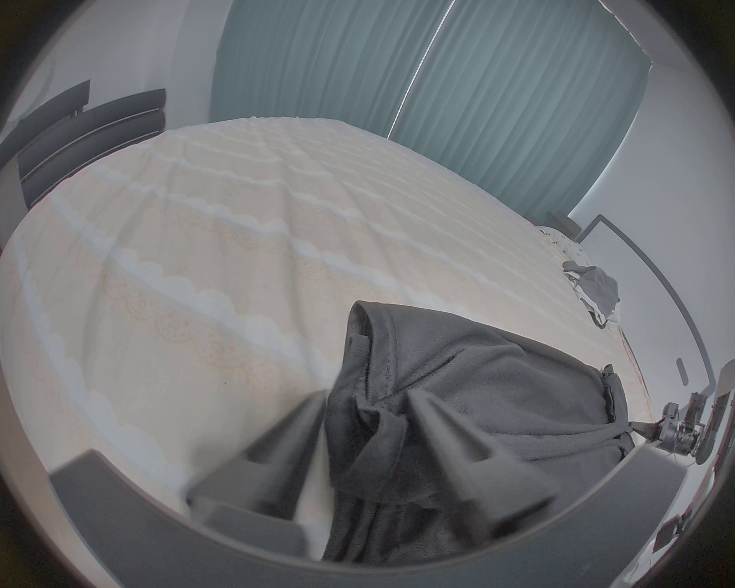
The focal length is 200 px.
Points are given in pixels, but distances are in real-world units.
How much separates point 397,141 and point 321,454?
1660 mm

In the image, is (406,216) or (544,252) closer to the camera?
(406,216)

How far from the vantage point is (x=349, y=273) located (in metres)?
0.145

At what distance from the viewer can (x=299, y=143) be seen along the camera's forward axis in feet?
1.100

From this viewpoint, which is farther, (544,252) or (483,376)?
(544,252)

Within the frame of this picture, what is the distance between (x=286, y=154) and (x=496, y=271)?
375 mm

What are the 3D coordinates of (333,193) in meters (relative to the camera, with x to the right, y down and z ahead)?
(-0.040, -0.120, 0.218)

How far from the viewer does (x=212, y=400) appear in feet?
0.213

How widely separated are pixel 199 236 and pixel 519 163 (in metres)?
1.872

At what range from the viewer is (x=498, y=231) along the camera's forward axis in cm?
43.4

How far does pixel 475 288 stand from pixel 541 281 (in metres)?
0.291

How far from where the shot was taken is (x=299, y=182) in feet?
0.700

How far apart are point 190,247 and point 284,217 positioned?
3.13 inches

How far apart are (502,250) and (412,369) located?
14.00 inches

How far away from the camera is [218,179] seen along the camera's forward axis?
16.9 cm

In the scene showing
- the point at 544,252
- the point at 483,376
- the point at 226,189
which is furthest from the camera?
the point at 544,252

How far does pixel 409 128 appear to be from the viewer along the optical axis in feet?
3.687

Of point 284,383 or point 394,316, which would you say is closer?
point 284,383

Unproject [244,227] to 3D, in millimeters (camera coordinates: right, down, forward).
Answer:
(-94, -52, 135)

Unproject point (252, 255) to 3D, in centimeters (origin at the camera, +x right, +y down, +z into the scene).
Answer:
(-7.7, -2.6, 12.1)

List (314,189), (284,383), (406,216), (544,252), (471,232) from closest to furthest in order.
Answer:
(284,383) → (314,189) → (406,216) → (471,232) → (544,252)

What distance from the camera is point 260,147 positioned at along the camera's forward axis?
0.876 ft

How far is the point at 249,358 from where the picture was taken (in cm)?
8.3
